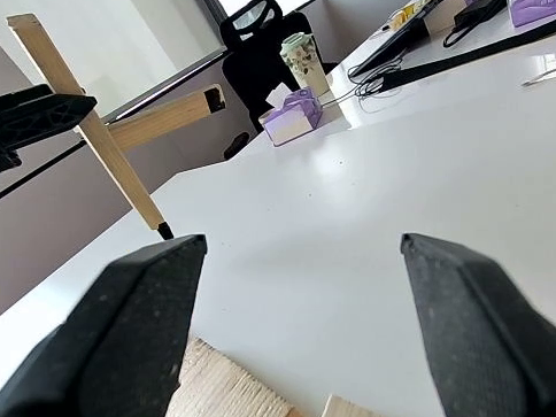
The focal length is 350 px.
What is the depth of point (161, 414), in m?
0.078
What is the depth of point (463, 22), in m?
0.704
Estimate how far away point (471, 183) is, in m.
0.313
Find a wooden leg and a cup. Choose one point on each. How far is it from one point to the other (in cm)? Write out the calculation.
Wooden leg: at (28, 28), depth ~ 26.4 cm
Cup: at (298, 53), depth ~ 84.6 cm
Gap in the image plane ~ 32.0 cm
Depth gap = 84.6 - 26.4 = 58.2 cm
Total distance = sqrt(gap in the image plane**2 + depth gap**2) = sqrt(32.0**2 + 58.2**2) = 66.4 cm
